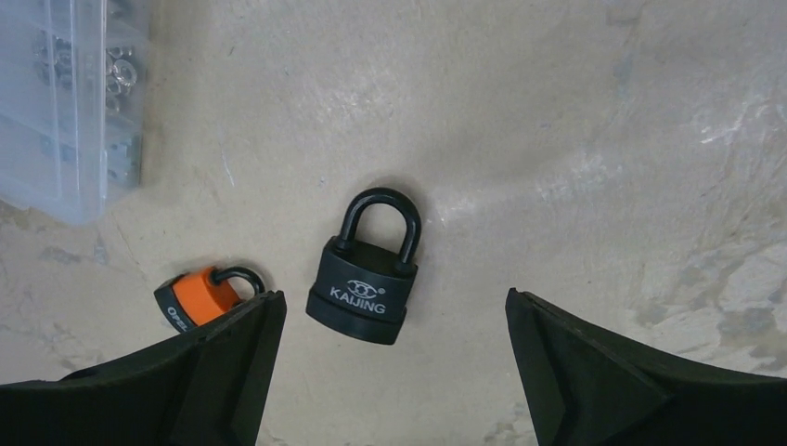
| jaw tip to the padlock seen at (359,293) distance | 0.07 metres. |
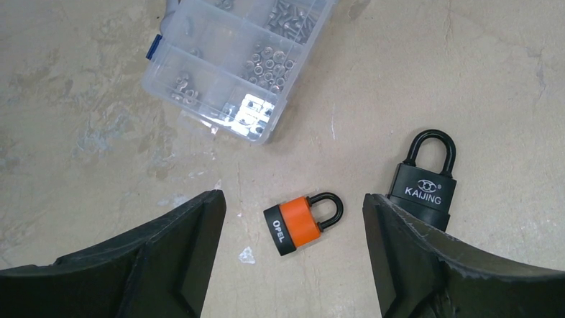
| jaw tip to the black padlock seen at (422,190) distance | 0.16 metres. |
